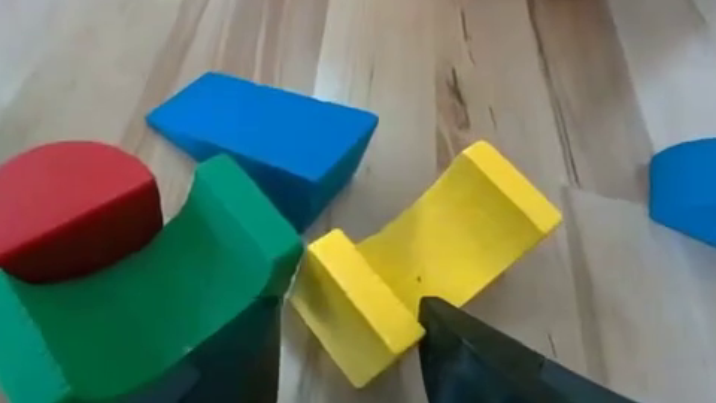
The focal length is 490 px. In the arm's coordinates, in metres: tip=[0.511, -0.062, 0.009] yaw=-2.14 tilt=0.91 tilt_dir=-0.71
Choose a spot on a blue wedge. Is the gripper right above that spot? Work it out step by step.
Blue wedge: at (270, 129)
Spot straight below the gripper: (355, 321)
Error right in the image ≈ -0.021 m
Error up in the image ≈ 0.052 m
Image right, in the arm's axes = (cos(yaw), sin(yaw)) = (cos(-2.14), sin(-2.14)) = (-0.539, -0.842)
Image up, in the arm's axes = (-sin(yaw), cos(yaw)) = (0.842, -0.539)
Move = error right · image right + error up · image up = -0.021 · (-0.539, -0.842) + 0.052 · (0.842, -0.539) = (0.055, -0.010) m
Goal = tip + move = (0.511, -0.062) + (0.055, -0.010) = (0.566, -0.072) m
Length of the move = √(0.055² + (-0.010)²) = 0.056 m
Lined up (within 0.02 m)? 0.056 ≥ 0.02, so no
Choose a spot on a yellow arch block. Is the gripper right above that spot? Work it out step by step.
Yellow arch block: at (428, 255)
Spot straight below the gripper: (355, 321)
Error right in the image ≈ 0.018 m
Error up in the image ≈ 0.016 m
Image right, in the arm's axes = (cos(yaw), sin(yaw)) = (cos(-2.14), sin(-2.14)) = (-0.539, -0.842)
Image up, in the arm's axes = (-sin(yaw), cos(yaw)) = (0.842, -0.539)
Move = error right · image right + error up · image up = 0.018 · (-0.539, -0.842) + 0.016 · (0.842, -0.539) = (0.004, -0.024) m
Goal = tip + move = (0.511, -0.062) + (0.004, -0.024) = (0.515, -0.086) m
Length of the move = √(0.004² + (-0.024)²) = 0.024 m
Lined up (within 0.02 m)? 0.024 ≥ 0.02, so no
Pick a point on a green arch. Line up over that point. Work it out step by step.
Green arch: at (129, 300)
Spot straight below the gripper: (355, 321)
Error right in the image ≈ -0.050 m
Error up in the image ≈ 0.004 m
Image right, in the arm's axes = (cos(yaw), sin(yaw)) = (cos(-2.14), sin(-2.14)) = (-0.539, -0.842)
Image up, in the arm's axes = (-sin(yaw), cos(yaw)) = (0.842, -0.539)
Move = error right · image right + error up · image up = -0.050 · (-0.539, -0.842) + 0.004 · (0.842, -0.539) = (0.030, 0.040) m
Goal = tip + move = (0.511, -0.062) + (0.030, 0.040) = (0.541, -0.022) m
Length of the move = √(0.030² + 0.040²) = 0.050 m
Lined up to begin with (within 0.02 m)? 0.050 ≥ 0.02, so no
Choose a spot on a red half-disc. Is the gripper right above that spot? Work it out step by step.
Red half-disc: at (61, 226)
Spot straight below the gripper: (355, 321)
Error right in the image ≈ -0.061 m
Error up in the image ≈ 0.011 m
Image right, in the arm's axes = (cos(yaw), sin(yaw)) = (cos(-2.14), sin(-2.14)) = (-0.539, -0.842)
Image up, in the arm's axes = (-sin(yaw), cos(yaw)) = (0.842, -0.539)
Move = error right · image right + error up · image up = -0.061 · (-0.539, -0.842) + 0.011 · (0.842, -0.539) = (0.042, 0.045) m
Goal = tip + move = (0.511, -0.062) + (0.042, 0.045) = (0.553, -0.017) m
Length of the move = √(0.042² + 0.045²) = 0.062 m
Lined up (within 0.02 m)? 0.062 ≥ 0.02, so no
